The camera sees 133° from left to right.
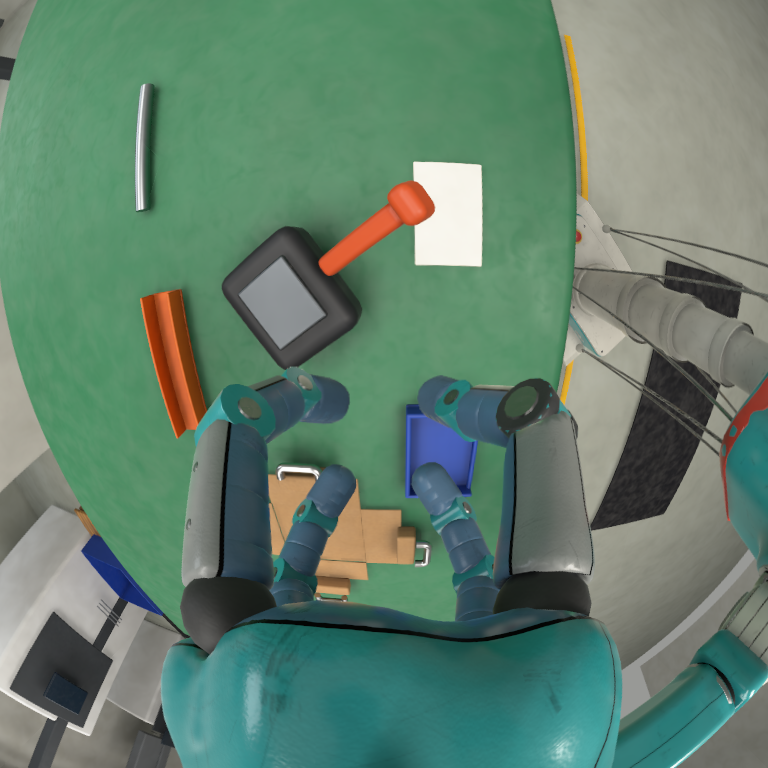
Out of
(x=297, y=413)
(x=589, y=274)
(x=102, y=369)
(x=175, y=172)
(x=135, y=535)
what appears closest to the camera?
(x=297, y=413)

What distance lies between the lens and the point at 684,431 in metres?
1.328

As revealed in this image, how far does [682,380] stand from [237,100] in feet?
6.463

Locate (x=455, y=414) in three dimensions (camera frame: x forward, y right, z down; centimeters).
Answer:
(8.9, 2.0, 0.8)

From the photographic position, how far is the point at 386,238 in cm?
31.5

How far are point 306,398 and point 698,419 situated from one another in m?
2.212

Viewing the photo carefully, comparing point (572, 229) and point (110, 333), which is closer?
point (572, 229)

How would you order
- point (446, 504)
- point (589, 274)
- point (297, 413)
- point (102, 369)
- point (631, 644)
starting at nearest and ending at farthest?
point (297, 413) → point (446, 504) → point (102, 369) → point (589, 274) → point (631, 644)

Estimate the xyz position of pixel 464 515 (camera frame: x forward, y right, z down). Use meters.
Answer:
(0.115, 0.030, 0.049)

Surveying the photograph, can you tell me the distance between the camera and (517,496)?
0.170ft

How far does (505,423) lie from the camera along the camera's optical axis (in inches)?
2.66

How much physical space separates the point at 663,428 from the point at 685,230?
1.023 metres

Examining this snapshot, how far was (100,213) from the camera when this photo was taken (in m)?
0.295

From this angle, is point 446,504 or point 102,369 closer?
point 446,504

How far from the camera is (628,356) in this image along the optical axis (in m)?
1.203

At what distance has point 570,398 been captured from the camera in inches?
51.28

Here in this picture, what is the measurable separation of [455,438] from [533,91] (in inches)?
16.81

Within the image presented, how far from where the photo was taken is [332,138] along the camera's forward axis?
10.68 inches

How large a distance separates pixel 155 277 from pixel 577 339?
123.5 centimetres

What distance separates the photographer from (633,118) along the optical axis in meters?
0.766

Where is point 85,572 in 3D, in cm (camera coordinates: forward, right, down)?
(170.9, -262.6, 165.8)

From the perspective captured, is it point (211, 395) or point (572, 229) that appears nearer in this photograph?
point (572, 229)

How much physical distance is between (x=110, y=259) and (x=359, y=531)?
0.553m
